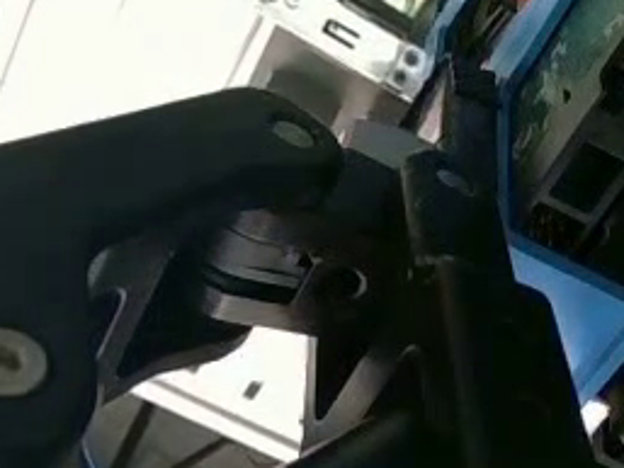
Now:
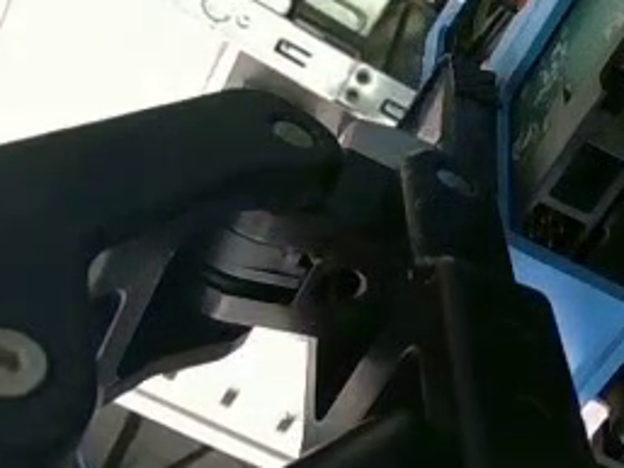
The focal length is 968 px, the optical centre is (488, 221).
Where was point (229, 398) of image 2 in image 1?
[252, 390]
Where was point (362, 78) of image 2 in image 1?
[410, 60]
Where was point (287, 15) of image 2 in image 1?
out of view
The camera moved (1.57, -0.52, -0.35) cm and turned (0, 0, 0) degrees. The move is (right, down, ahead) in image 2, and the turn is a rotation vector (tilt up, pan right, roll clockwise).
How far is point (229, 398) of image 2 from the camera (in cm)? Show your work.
Same point in image 1: (252, 390)
Lens distortion: small
With the camera's turn undone = (252, 390) rotated by (0, 0, 0) degrees = (252, 390)
Disparity in x = 252 - 229 = 23 px
Pixels from centre = 252 - 488 = -236 px
Depth = (focal length * move right - pixels from centre * move ahead) / disparity = (968 * 1.57 - (-236) * (-0.35)) / 23 = (1519.76 - 82.6) / 23 = 1437.16 / 23 = 62.5 cm
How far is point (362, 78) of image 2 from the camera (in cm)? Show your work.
Same point in image 1: (410, 60)
Lens distortion: small
With the camera's turn undone = (410, 60) rotated by (0, 0, 0) degrees = (410, 60)
Disparity in x = 410 - 362 = 48 px
Pixels from centre = 410 - 488 = -78 px
Depth = (focal length * move right - pixels from centre * move ahead) / disparity = (968 * 1.57 - (-78) * (-0.35)) / 48 = (1519.76 - 27.3) / 48 = 1492.46 / 48 = 31.1 cm
